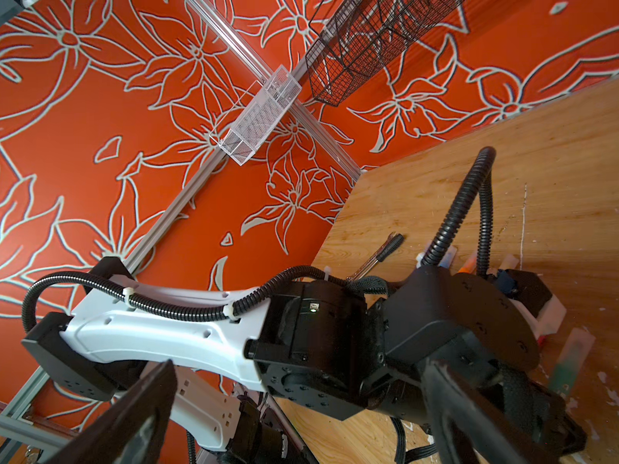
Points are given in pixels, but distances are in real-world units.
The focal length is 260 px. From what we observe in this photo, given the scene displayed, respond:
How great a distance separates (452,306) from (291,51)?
2.639 ft

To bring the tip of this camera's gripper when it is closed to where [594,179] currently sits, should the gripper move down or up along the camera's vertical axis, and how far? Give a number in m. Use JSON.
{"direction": "up", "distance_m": 0.115}

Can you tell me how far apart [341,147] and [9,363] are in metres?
1.027

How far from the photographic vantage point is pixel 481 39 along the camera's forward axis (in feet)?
1.679

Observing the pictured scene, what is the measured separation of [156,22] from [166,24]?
0.087ft

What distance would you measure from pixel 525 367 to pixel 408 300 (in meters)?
0.068

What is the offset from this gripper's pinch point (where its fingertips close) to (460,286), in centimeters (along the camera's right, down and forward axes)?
(9.7, -1.7, 6.8)

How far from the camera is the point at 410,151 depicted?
816 millimetres

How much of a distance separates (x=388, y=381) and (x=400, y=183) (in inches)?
25.11

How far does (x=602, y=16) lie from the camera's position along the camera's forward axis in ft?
1.360

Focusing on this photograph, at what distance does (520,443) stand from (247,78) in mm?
960

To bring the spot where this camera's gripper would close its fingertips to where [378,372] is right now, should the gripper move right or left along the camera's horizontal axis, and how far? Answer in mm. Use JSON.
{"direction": "right", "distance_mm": 48}

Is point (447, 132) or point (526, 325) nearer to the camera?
point (526, 325)

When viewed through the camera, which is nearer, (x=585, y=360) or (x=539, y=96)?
(x=585, y=360)

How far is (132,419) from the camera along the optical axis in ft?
0.231

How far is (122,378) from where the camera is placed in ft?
0.844

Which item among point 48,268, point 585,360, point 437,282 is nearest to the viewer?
point 437,282

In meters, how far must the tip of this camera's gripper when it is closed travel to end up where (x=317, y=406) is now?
0.121

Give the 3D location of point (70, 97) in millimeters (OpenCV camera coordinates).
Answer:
(-581, -307, 601)

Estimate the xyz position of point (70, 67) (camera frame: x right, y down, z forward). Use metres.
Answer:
(-0.584, -0.379, 0.604)

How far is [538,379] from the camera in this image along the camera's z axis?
293mm

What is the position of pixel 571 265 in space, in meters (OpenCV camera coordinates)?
(0.319, 0.038, 0.331)

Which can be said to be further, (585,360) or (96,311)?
(585,360)

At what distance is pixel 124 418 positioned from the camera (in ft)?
0.221

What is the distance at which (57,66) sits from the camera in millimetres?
591

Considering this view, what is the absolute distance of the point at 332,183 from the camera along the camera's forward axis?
978 millimetres

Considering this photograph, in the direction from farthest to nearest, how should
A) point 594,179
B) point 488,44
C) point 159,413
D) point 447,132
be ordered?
point 447,132 > point 488,44 > point 594,179 > point 159,413
